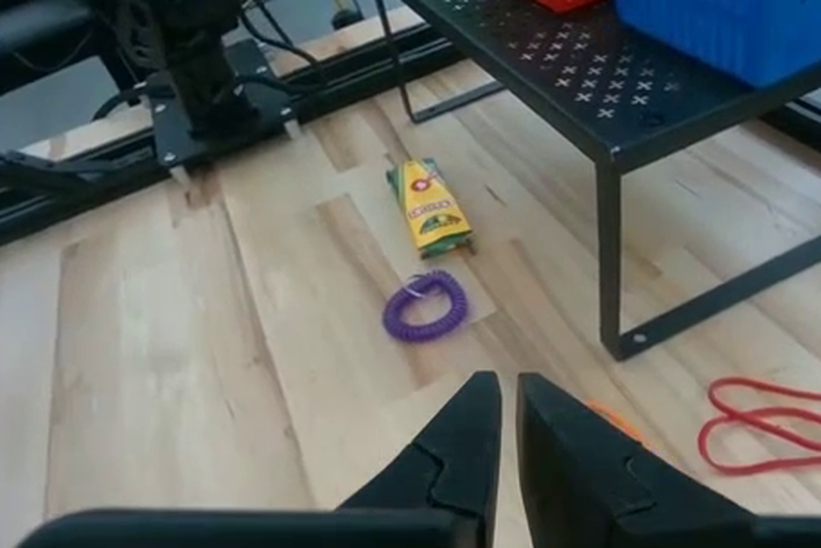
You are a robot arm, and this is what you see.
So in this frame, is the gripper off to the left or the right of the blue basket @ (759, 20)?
Left.
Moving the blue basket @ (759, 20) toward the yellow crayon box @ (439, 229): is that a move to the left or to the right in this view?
Left.
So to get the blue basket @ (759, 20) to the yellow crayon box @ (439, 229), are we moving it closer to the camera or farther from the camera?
Farther.
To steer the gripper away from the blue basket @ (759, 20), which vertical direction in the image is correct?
Down.
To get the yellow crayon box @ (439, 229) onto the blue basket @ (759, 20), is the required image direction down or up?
Up.
